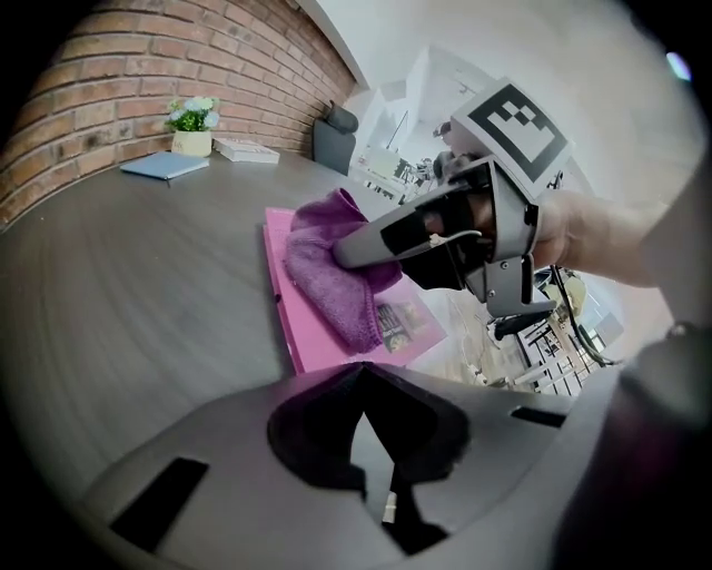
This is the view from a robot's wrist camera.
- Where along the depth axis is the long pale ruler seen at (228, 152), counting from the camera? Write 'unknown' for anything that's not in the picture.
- unknown
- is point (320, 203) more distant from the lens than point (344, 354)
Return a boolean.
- true
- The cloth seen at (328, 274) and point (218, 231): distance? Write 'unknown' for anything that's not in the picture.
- 0.17 metres
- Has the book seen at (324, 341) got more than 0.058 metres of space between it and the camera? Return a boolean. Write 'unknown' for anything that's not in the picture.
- true
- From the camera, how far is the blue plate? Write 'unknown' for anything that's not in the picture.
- unknown
